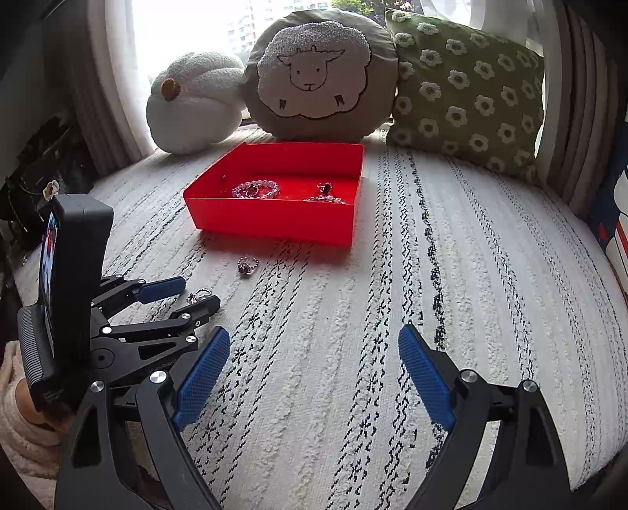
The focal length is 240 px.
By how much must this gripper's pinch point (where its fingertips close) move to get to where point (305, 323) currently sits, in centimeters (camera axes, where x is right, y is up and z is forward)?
(-0.6, -1.4, 6.2)

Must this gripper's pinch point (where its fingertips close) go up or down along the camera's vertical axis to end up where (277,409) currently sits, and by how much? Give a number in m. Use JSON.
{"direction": "down", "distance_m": 0.066}

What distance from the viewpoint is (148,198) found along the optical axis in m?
0.394

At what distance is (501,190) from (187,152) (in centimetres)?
73.6

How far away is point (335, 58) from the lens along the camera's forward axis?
0.343m

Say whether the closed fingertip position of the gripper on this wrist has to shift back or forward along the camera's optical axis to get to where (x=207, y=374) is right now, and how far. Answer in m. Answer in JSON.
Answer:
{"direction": "back", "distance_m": 0.045}

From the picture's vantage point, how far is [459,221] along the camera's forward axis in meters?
0.273

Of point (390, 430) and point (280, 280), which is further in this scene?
point (280, 280)

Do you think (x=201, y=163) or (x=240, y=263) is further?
(x=201, y=163)

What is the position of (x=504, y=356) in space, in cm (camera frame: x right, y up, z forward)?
(16.5, -8.2, 14.6)

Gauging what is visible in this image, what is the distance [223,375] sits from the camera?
0.529ft

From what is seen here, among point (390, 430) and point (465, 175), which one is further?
point (465, 175)

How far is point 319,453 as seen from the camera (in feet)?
0.393

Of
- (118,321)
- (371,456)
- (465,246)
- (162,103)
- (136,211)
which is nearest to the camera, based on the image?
(371,456)

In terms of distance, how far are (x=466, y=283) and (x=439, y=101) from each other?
383 mm

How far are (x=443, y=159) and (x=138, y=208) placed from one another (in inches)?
24.46

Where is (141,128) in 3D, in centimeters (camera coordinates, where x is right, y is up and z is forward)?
(-59.5, 46.3, 59.0)

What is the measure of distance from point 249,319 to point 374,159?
36.6 cm

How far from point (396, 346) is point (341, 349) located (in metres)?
0.043

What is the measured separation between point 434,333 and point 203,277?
0.744 ft

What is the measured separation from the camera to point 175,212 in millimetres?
336

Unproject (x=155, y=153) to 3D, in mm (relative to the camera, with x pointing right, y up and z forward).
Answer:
(-550, 378, 653)

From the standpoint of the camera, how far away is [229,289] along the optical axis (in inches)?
8.70

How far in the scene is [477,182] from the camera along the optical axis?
35.1 cm

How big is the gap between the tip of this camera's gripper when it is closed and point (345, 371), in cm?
5.9

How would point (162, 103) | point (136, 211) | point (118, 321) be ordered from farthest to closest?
point (162, 103), point (136, 211), point (118, 321)

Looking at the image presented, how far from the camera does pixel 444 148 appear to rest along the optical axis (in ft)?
1.390
